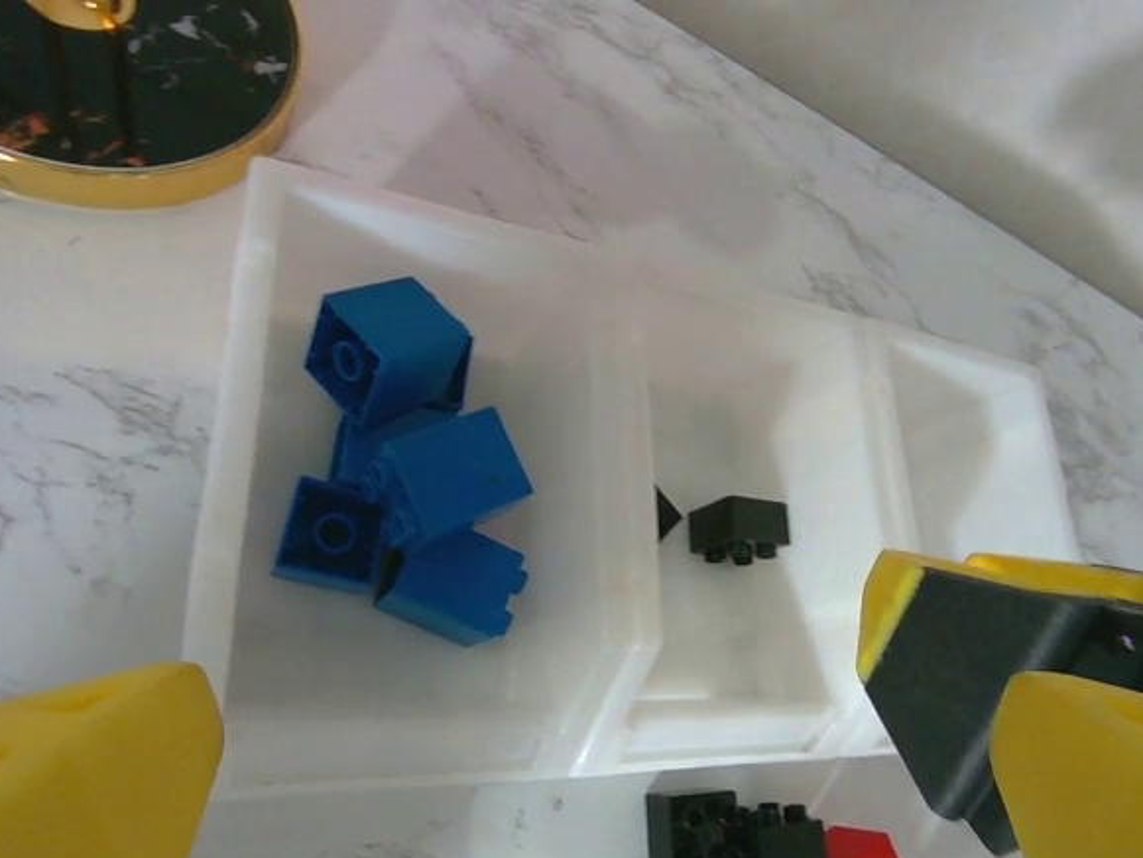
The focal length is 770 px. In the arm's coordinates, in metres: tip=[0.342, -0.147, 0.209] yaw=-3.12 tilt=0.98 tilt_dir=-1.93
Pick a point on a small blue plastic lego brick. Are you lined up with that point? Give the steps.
Small blue plastic lego brick: pixel (388, 353)
Spot straight below the gripper: (350, 735)
Error right in the image ≈ -0.007 m, after correcting for the viewing angle (in raw pixels, the point is right of the landing spot)
Error up in the image ≈ 0.111 m
Image right, in the arm's axes = (cos(yaw), sin(yaw)) = (cos(-3.12), sin(-3.12)) = (-1.000, -0.022)
Image up, in the arm's axes = (-sin(yaw), cos(yaw)) = (0.022, -1.000)
Move = error right × image right + error up × image up = -0.007 × (-1.000, -0.022) + 0.111 × (0.022, -1.000) = (0.009, -0.111) m
Goal = tip + move = (0.342, -0.147) + (0.009, -0.111) = (0.351, -0.258) m
Distance to move = √(0.009² + (-0.111)²) = 0.111 m
Lined up (within 0.02 m)? 0.111 ≥ 0.02, so no
